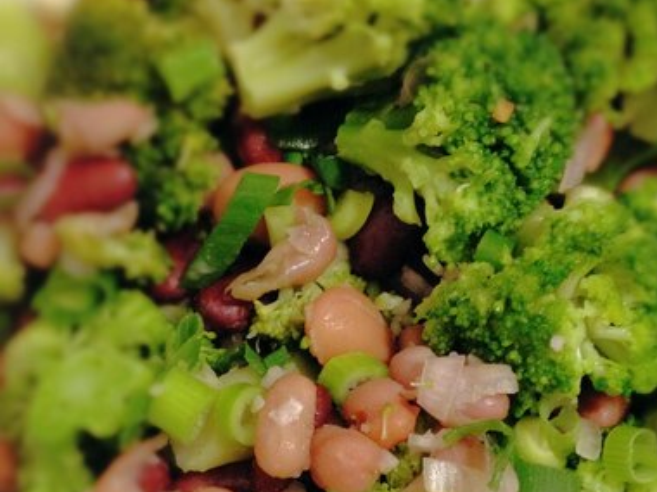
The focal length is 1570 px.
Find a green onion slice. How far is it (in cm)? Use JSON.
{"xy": [236, 227], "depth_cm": 20.6}
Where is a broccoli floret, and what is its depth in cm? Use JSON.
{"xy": [640, 14], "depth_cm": 21.0}
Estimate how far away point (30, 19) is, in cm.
19.1
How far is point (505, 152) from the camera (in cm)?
21.0
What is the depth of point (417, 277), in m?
0.218
